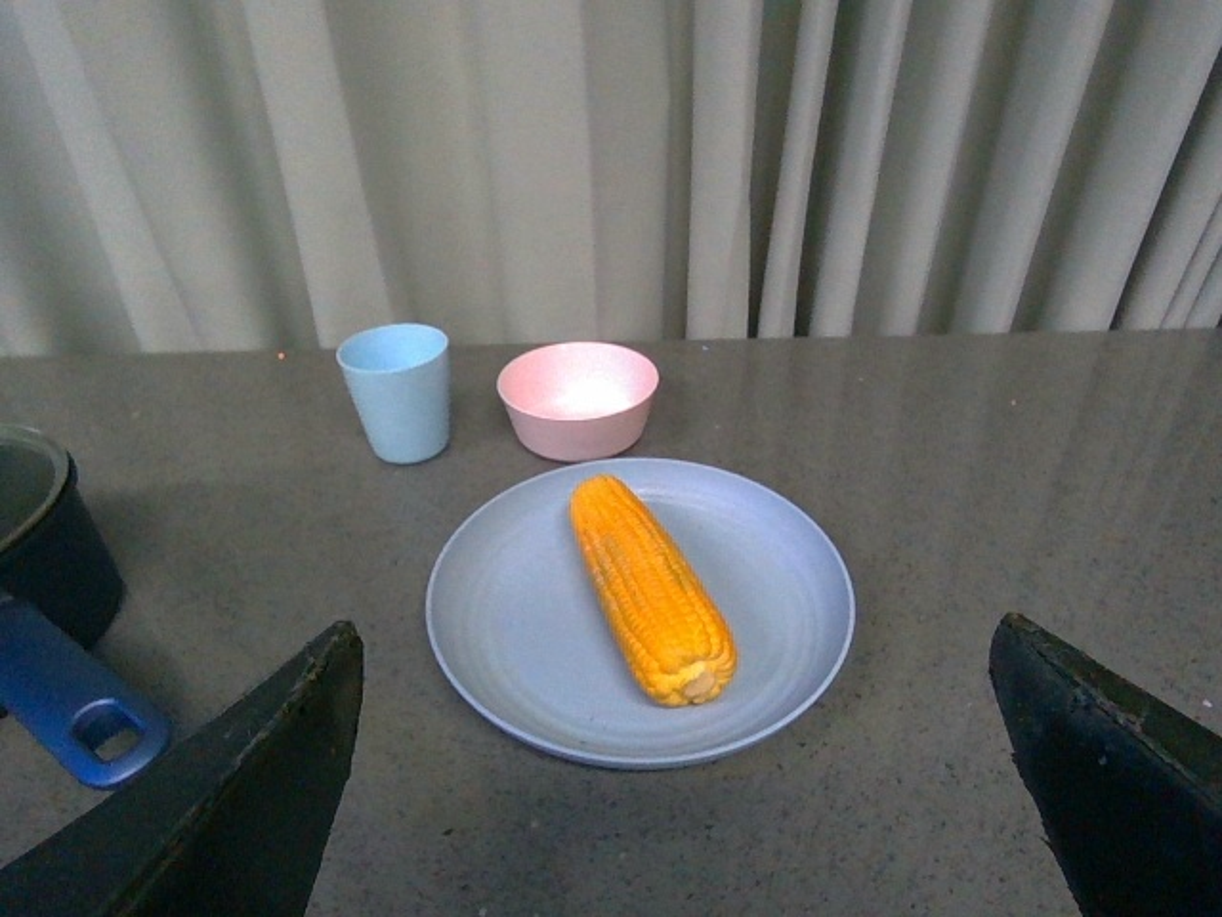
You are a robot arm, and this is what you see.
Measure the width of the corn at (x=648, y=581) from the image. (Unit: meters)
It measures about 0.050 m.
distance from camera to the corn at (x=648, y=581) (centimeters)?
Approximately 37.5 cm.
